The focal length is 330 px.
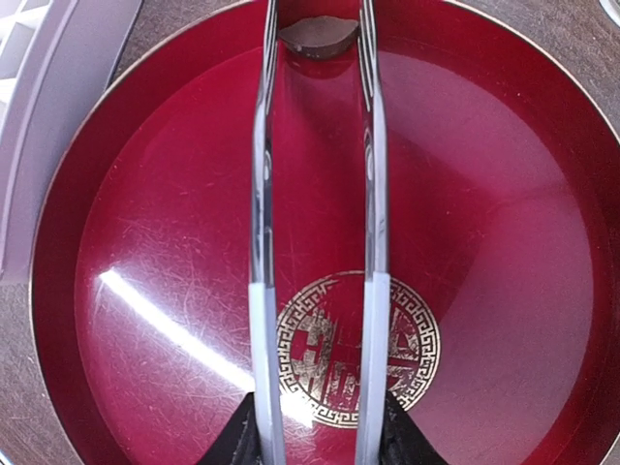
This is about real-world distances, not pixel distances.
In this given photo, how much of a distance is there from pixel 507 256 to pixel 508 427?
0.280 ft

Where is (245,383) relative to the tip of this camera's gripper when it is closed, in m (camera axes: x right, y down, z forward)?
(-0.031, 0.010, 0.036)

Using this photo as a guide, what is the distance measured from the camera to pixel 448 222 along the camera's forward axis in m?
0.125

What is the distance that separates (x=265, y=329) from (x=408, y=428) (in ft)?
0.134

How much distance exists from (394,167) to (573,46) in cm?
14.2

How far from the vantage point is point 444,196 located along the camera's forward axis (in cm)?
12.5

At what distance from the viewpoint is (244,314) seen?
12.8 cm

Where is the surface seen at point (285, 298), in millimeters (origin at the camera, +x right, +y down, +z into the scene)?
(-12, 27, 127)

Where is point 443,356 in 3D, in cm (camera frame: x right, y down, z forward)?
(5.3, 5.2, 12.3)

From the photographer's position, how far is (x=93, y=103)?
133mm

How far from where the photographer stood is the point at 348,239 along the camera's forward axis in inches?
4.99

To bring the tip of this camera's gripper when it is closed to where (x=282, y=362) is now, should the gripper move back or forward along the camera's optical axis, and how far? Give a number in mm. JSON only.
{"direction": "forward", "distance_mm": 34}

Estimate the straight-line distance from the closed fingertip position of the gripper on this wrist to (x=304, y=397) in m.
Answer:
0.037

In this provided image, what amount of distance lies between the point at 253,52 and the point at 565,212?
16.0 centimetres

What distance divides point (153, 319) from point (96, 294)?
35mm

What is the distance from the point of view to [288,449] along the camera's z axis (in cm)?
12.3

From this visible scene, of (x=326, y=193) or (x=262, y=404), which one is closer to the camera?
(x=262, y=404)

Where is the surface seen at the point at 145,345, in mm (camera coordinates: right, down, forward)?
(-77, 53, 131)

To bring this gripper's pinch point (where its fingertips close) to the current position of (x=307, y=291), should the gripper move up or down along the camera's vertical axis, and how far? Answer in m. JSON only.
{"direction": "up", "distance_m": 0.031}

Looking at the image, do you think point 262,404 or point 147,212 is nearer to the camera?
point 262,404

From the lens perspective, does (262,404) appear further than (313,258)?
No

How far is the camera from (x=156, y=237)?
0.132 meters

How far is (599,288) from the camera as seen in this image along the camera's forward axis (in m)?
0.119

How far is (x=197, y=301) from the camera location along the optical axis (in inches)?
5.11
